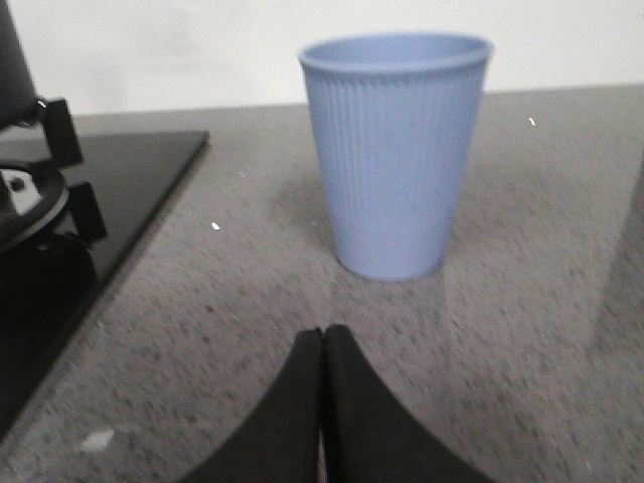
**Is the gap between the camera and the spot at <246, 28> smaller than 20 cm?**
No

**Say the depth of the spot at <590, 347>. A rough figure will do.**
20 cm

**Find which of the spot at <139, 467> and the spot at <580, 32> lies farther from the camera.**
The spot at <580, 32>

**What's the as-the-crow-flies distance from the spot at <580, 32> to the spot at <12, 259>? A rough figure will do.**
53 cm

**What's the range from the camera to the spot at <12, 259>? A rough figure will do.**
27 cm

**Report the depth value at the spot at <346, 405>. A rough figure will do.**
8 cm

